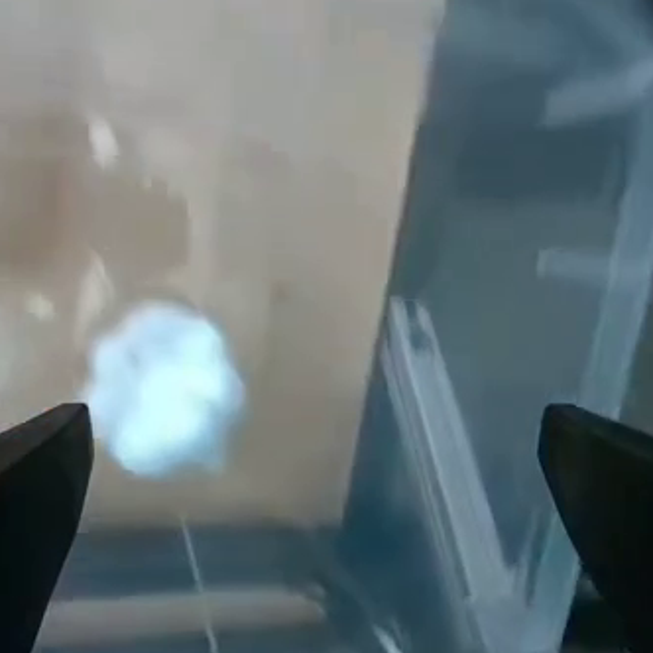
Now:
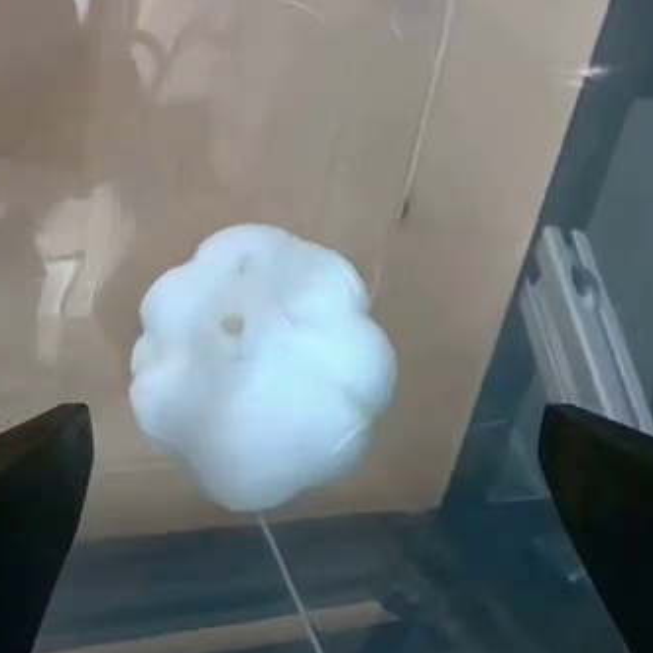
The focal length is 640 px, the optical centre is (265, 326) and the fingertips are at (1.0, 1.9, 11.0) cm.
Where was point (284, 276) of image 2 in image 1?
[164, 333]
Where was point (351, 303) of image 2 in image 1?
[212, 349]
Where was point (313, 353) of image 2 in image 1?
[186, 379]
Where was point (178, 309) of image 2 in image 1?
[107, 355]
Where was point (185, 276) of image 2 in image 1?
[113, 334]
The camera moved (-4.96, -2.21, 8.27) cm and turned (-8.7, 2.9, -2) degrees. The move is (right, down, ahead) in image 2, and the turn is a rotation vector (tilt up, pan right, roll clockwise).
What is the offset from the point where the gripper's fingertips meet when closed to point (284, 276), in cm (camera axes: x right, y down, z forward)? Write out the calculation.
Match in image 1: (164, 333)
Lens distortion: small
Without the rotation = (164, 333) rotated by (8.7, -2.9, 2) degrees = (131, 231)
Disparity in x = 131 - 284 = -153 px
Pixels from centre = 131 - 265 = -134 px
Depth = (focal length * move right - pixels from centre * move ahead) / disparity = (640 * (-4.96) - (-134) * 8.27) / (-153) = (-3174.4 - (-1108.18)) / (-153) = -2066.22 / (-153) = 13.5 cm
Right of the camera = (x - centre x) * depth / focal length = (284 - 265) * 13.5 / 640 = 0.4 cm
Down from the camera = (y - centre y) * depth / focal length = (276 - 326) * 13.5 / 640 = -1.1 cm
Offset = (right, down, depth) - fingertips = (0.4, -1.1, 13.5) - (1.0, 1.9, 11.0) = (-0.6, -3.0, 2.5) cm
Would closing now pinch that exact spot? no
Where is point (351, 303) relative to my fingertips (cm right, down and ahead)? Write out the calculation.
Match in image 1: (212, 349)
Lens distortion: small
Without the rotation = (212, 349) rotated by (8.7, -2.9, 2) degrees = (180, 249)
Disparity in x = 180 - 351 = -171 px
Pixels from centre = 180 - 265 = -85 px
Depth = (focal length * move right - pixels from centre * move ahead) / disparity = (640 * (-4.96) - (-85) * 8.27) / (-171) = (-3174.4 - (-702.95)) / (-171) = -2471.45 / (-171) = 14.5 cm
Right of the camera = (x - centre x) * depth / focal length = (351 - 265) * 14.5 / 640 = 1.9 cm
Down from the camera = (y - centre y) * depth / focal length = (303 - 326) * 14.5 / 640 = -0.5 cm
Offset = (right, down, depth) - fingertips = (1.9, -0.5, 14.5) - (1.0, 1.9, 11.0) = (0.9, -2.4, 3.5) cm
Would closing now pinch that exact spot? no
